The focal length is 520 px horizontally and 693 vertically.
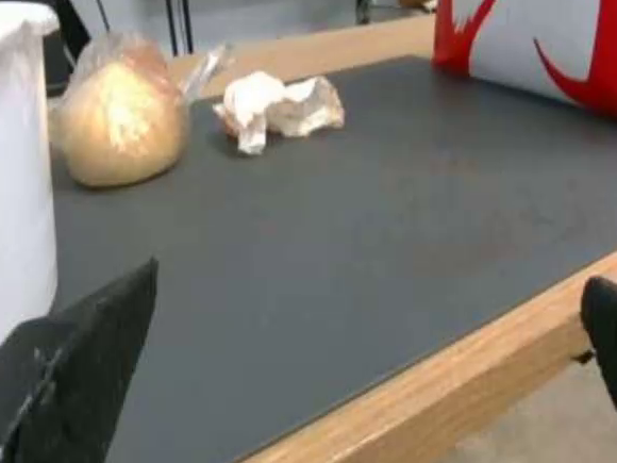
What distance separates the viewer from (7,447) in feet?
0.230

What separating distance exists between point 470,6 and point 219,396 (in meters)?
0.407

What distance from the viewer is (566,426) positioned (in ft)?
4.045

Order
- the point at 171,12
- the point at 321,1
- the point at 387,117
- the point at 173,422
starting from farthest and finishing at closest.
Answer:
the point at 321,1, the point at 171,12, the point at 387,117, the point at 173,422

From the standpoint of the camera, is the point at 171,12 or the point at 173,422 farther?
the point at 171,12

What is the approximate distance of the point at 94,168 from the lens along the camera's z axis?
32.2 centimetres

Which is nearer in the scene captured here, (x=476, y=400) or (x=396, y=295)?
(x=476, y=400)

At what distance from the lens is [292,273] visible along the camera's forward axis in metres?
0.240

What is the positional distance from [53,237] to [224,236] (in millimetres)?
81

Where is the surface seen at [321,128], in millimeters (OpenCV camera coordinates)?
(11, -60, 410)

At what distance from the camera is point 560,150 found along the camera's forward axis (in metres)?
0.343

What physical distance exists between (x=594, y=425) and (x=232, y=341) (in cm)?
131.2

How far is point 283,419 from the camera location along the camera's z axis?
167 mm

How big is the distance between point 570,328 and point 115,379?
183mm

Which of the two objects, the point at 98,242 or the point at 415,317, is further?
the point at 98,242

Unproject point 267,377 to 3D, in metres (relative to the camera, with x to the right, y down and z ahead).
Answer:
(-0.015, 0.040, 0.185)

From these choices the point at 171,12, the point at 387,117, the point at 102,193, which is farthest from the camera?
the point at 171,12

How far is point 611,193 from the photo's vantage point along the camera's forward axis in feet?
0.946

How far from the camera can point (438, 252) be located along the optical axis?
0.811 feet

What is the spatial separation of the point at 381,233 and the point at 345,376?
0.096 metres

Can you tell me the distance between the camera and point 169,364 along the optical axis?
0.193 m

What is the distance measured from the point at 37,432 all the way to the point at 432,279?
0.180 m

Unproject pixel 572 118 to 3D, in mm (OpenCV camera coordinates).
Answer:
(203, -65, 394)
